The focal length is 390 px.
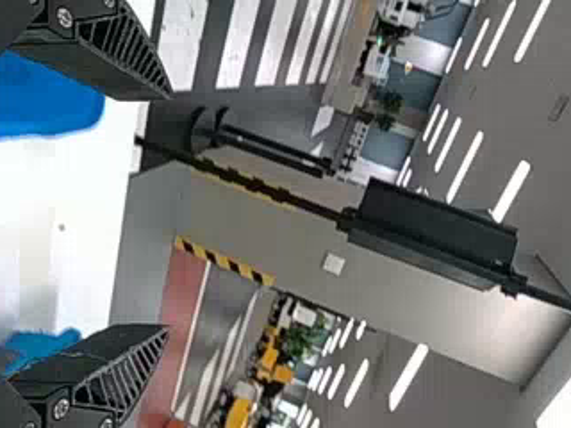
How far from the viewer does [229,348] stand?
22.068 feet

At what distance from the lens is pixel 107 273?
74.3cm

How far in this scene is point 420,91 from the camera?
1249.3 centimetres

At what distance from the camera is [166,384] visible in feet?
13.448

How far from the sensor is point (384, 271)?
8.302 feet

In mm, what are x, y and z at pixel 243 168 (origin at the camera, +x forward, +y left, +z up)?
(2743, 288, 321)

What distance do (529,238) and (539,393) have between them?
142.9cm

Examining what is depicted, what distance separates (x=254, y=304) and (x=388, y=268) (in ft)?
17.020

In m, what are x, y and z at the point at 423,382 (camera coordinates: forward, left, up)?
(4.203, -1.549, -1.888)

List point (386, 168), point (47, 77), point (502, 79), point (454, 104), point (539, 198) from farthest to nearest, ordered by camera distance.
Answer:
point (386, 168) → point (454, 104) → point (502, 79) → point (539, 198) → point (47, 77)

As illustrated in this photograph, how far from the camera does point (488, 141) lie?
17.812ft

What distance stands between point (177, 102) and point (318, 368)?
9463 millimetres

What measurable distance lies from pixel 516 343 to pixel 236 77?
2.680m

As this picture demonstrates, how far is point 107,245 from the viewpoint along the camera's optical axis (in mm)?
709

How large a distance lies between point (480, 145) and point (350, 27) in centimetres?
293.3

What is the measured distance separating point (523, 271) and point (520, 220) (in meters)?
1.171

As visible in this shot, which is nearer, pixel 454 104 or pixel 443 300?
pixel 443 300

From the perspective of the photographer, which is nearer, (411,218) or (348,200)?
(411,218)

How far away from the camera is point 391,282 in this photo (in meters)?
2.537

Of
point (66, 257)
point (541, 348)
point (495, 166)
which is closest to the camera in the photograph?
point (66, 257)

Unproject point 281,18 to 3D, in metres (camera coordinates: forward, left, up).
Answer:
(3.239, 0.032, 1.647)

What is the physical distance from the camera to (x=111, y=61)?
6.47 inches

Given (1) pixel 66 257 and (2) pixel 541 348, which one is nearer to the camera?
(1) pixel 66 257
